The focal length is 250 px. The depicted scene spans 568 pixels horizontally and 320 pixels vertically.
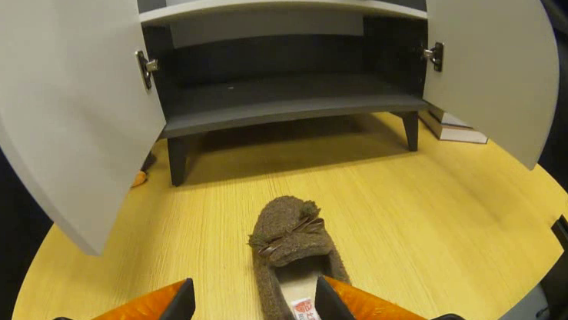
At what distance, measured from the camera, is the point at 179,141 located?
0.358 metres

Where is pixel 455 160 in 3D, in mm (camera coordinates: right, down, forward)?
(357, -7, 421)

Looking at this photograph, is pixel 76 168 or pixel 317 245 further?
pixel 317 245

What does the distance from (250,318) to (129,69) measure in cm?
32.6

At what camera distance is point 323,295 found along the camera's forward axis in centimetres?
12.2

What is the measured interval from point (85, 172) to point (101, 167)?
0.023m

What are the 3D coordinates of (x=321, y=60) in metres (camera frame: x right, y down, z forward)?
(0.099, -0.288, 0.575)

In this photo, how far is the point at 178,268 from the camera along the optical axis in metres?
0.250

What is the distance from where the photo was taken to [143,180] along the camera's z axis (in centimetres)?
40.0

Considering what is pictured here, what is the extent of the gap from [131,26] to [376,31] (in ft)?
1.647

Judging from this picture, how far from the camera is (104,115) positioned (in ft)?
0.543

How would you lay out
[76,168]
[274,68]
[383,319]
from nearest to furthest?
1. [383,319]
2. [76,168]
3. [274,68]

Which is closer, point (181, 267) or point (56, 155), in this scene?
point (56, 155)

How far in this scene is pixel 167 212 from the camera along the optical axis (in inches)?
13.23

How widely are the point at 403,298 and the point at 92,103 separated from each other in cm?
36.2

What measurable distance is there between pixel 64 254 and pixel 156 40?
0.432m

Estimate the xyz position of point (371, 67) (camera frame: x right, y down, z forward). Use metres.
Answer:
(0.219, -0.261, 0.542)

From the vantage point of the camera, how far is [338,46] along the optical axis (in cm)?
56.0

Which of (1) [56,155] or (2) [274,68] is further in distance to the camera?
(2) [274,68]

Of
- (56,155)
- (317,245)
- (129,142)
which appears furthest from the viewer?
(129,142)

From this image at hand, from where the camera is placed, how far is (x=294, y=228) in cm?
20.9

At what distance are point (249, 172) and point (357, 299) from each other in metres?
0.330

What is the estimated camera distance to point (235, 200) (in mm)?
356
